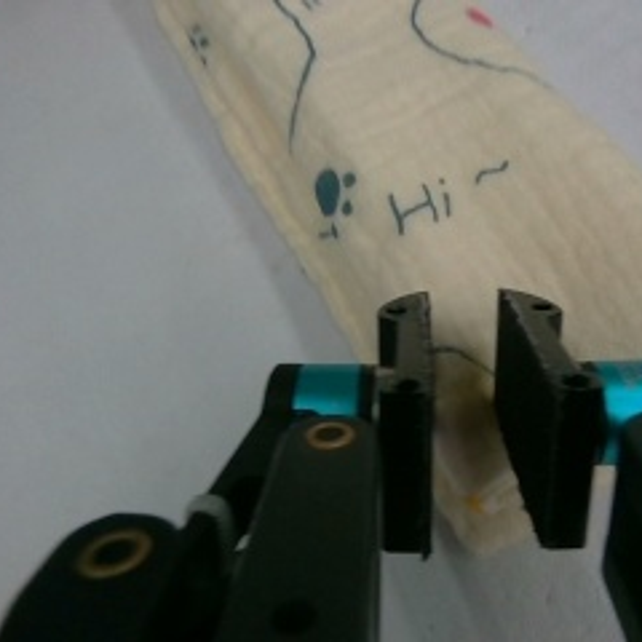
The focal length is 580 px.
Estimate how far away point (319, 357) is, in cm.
13.2
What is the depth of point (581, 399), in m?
0.072
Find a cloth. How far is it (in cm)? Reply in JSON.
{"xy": [480, 161], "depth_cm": 13.7}
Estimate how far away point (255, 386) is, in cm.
13.7
